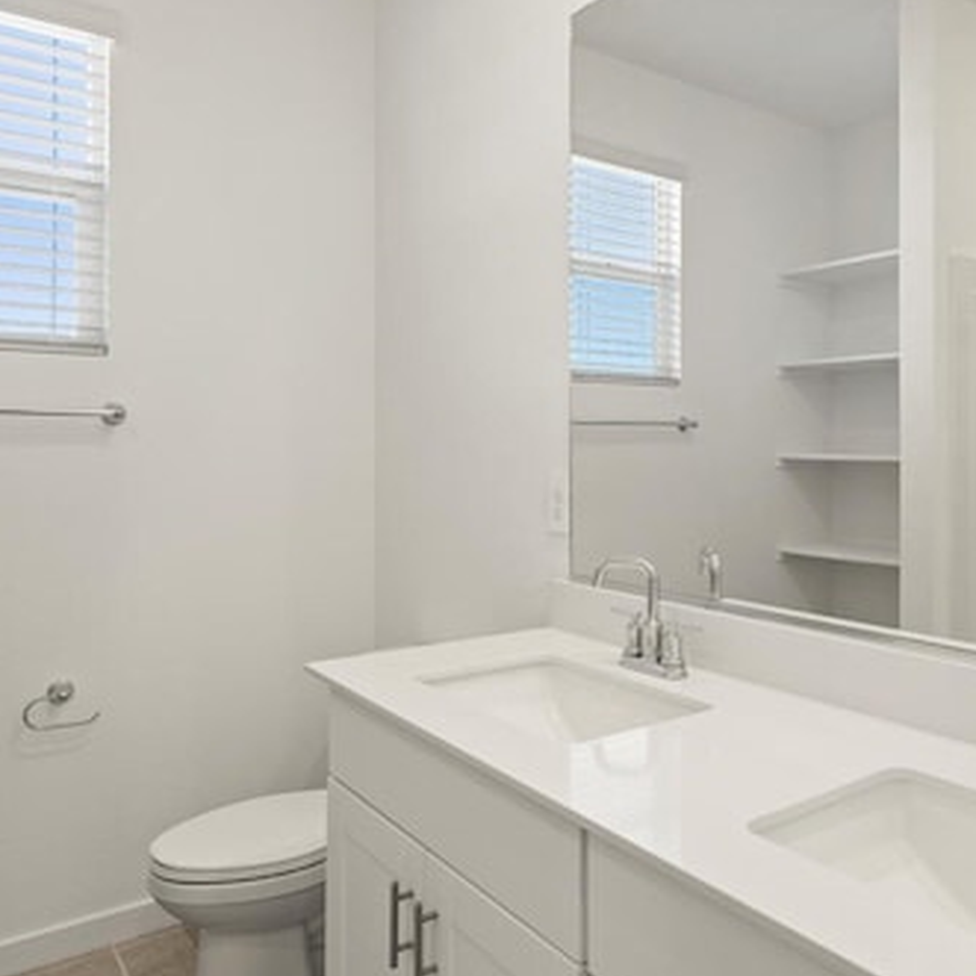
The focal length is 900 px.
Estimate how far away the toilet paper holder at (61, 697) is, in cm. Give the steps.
Opposite edges: (19, 714), (101, 714)
Real size ~ 20.0 cm
Size in the image = 101 - 19 = 82 px
Depth = focal length * real size / size in the image = 900 * 20.0 / 82 = 219.5 cm
